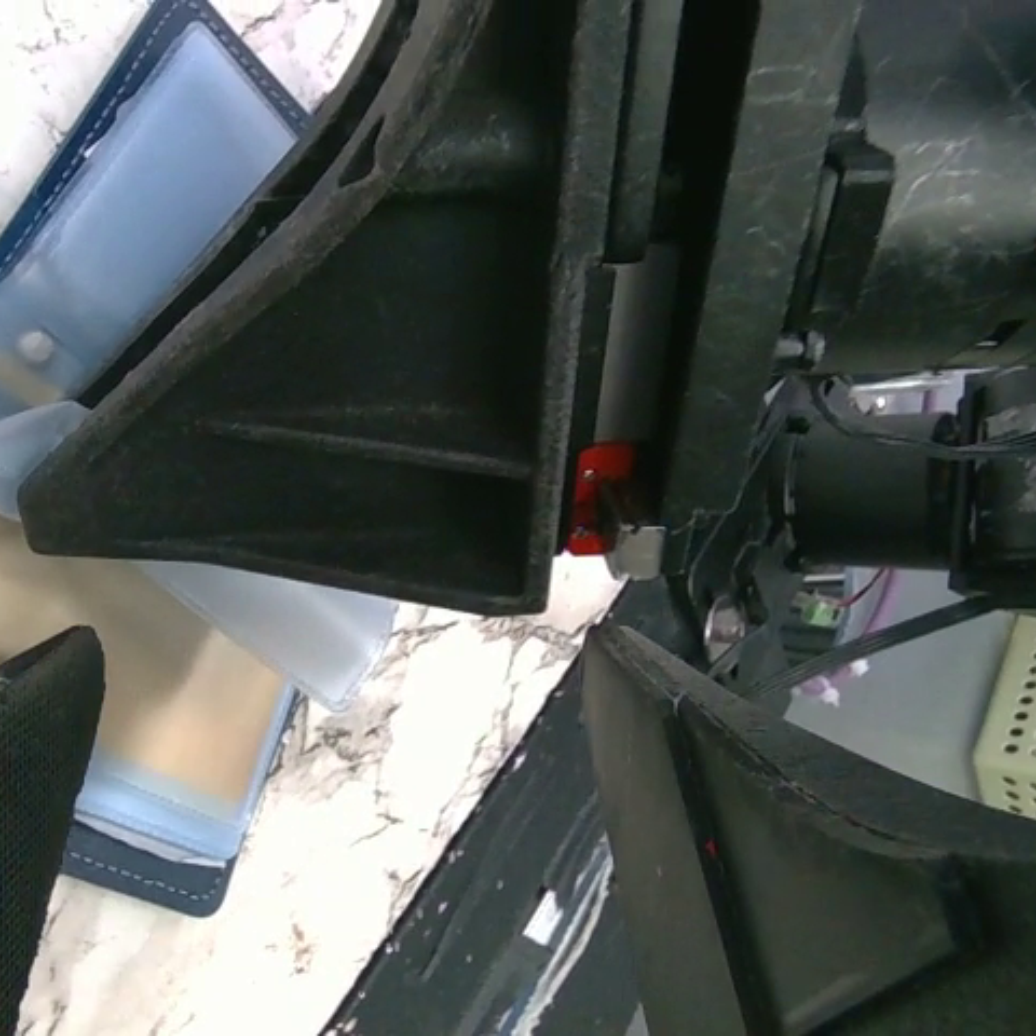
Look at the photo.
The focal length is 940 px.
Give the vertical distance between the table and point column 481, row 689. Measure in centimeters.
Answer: 0.0 cm
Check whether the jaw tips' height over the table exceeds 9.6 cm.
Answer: no
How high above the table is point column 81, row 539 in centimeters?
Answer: 3.4 cm
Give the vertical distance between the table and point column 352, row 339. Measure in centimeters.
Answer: 7.8 cm
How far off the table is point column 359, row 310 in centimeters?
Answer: 8.0 cm
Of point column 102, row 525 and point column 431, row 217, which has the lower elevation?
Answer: point column 102, row 525
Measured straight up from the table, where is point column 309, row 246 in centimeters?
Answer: 8.0 cm
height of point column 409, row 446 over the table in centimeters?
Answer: 8.0 cm
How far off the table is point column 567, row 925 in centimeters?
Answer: 0.0 cm
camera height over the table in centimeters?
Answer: 16.7 cm
